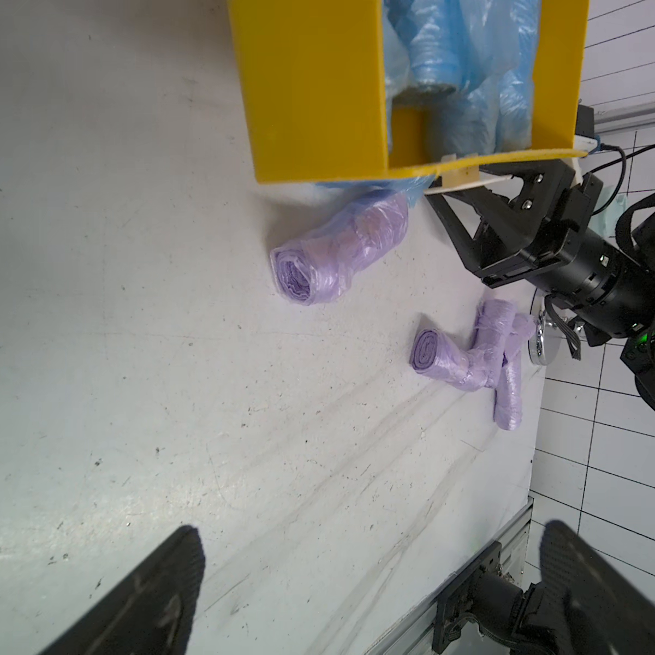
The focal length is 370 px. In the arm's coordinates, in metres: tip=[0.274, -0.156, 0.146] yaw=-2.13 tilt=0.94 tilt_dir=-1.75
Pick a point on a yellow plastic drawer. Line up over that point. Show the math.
Yellow plastic drawer: pixel (309, 53)
Spot straight below the gripper: (147, 413)
Gap right in the picture ≈ 0.006 m
Gap up in the picture ≈ 0.115 m
Picture right, in the arm's axes = (cos(yaw), sin(yaw)) = (cos(-2.13), sin(-2.13)) = (-0.531, -0.848)
Picture up, in the arm's axes = (-sin(yaw), cos(yaw)) = (0.848, -0.531)
Move = gap right × picture right + gap up × picture up = 0.006 × (-0.531, -0.848) + 0.115 × (0.848, -0.531) = (0.094, -0.066) m
New position = tip + move = (0.274, -0.156) + (0.094, -0.066) = (0.368, -0.222) m
Length of the move = √(0.094² + (-0.066)²) = 0.115 m
Lined up already (within 0.02 m)? 0.115 ≥ 0.02, so no
